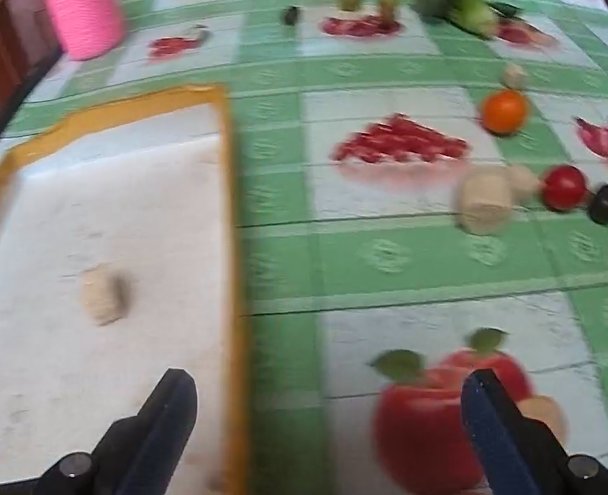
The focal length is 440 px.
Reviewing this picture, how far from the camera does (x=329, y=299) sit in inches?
8.68

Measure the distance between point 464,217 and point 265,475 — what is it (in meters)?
0.167

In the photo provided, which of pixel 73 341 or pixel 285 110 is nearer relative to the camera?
pixel 73 341

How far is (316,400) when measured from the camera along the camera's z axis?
0.612 ft

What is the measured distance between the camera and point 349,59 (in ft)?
1.233

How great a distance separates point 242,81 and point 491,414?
0.342 m

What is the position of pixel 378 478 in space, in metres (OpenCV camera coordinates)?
(0.030, 0.095, 0.163)

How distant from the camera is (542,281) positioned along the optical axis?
217 millimetres

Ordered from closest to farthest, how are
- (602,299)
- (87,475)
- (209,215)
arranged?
(87,475) → (602,299) → (209,215)

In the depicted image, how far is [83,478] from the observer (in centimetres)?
6.7

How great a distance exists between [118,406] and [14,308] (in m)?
0.104

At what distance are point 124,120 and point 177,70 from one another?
0.416 feet

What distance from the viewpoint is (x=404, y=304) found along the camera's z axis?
0.707 feet

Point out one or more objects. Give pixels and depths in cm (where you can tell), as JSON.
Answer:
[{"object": "yellow-rimmed white tray", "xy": [234, 207]}, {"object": "worktop", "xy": [275, 224], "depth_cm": 25.4}]

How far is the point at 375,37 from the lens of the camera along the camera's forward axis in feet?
1.332

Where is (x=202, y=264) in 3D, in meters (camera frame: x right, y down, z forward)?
(-0.055, 0.009, 0.237)

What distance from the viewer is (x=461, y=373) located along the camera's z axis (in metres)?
0.189

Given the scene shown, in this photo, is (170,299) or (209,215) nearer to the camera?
(170,299)
